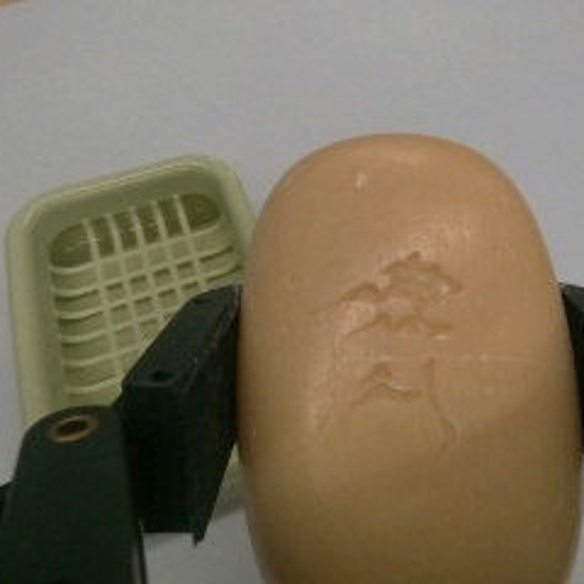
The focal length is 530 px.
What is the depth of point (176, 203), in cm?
21.0
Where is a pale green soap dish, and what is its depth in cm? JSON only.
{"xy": [130, 239], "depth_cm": 20.7}
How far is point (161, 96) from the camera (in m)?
0.264
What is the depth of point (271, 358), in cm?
7.9
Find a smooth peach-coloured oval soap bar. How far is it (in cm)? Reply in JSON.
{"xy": [412, 453], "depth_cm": 7.1}
